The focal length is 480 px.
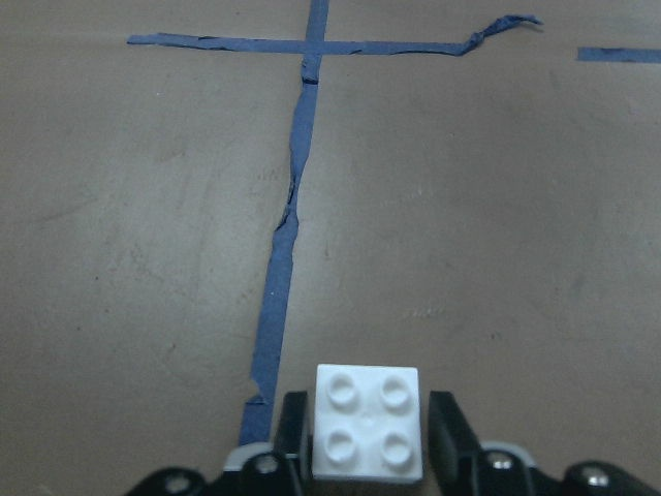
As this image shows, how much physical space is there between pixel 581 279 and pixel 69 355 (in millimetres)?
195

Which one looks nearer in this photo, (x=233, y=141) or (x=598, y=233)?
(x=598, y=233)

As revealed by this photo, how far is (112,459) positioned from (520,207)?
0.589 feet

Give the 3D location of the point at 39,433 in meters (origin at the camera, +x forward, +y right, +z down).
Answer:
(0.163, -0.102, 0.065)

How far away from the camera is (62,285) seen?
19.1 cm

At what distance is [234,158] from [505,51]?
15.0 cm

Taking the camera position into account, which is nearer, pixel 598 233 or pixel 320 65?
pixel 598 233

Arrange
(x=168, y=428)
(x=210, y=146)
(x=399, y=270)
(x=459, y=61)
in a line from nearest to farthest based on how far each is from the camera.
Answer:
(x=168, y=428) < (x=399, y=270) < (x=210, y=146) < (x=459, y=61)

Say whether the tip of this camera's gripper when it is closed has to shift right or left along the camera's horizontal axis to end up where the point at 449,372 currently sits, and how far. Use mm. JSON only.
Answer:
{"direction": "right", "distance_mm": 29}

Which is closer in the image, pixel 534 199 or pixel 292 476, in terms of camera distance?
pixel 292 476

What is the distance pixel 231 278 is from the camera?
0.189 meters

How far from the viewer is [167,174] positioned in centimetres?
21.6

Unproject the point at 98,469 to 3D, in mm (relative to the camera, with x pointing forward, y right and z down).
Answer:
(157, -79, 74)

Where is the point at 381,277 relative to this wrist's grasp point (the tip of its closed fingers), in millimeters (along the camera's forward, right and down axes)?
(27, 7, -47)

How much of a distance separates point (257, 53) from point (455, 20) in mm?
109

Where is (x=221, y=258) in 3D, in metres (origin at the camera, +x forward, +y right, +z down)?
(0.194, -0.047, 0.006)

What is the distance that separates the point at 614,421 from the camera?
15.8 cm

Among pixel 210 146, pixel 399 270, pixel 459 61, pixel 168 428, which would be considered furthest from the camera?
pixel 459 61

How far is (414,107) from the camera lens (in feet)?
0.754

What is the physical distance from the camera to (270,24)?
0.264 m

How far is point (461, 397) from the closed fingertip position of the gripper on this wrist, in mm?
33

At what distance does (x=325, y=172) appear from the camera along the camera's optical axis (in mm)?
213

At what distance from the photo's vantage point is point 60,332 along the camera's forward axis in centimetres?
18.1

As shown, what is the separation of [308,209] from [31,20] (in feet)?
0.703

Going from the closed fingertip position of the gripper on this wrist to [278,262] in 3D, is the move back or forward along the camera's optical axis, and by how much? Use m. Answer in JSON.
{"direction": "forward", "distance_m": 0.032}

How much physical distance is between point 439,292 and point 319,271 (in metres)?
0.047

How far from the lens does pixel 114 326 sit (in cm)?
18.1
